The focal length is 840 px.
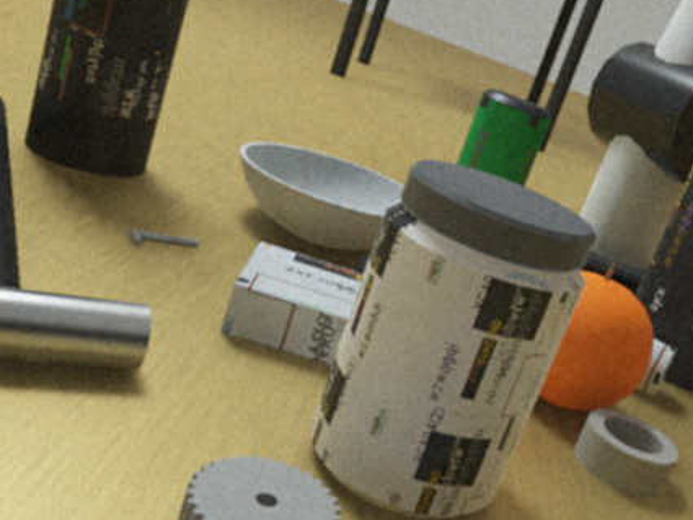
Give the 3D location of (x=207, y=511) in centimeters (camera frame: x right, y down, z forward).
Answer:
(-4.1, 7.7, 26.4)

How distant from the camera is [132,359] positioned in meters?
0.344

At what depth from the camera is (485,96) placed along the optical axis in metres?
0.585

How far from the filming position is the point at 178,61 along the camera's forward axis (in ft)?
3.570

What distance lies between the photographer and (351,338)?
31.3 centimetres

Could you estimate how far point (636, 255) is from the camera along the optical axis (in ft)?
2.183

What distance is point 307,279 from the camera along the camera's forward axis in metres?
0.435

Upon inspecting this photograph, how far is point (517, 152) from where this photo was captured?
579 millimetres

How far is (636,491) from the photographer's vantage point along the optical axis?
14.75 inches

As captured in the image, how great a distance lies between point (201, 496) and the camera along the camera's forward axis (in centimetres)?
27.0
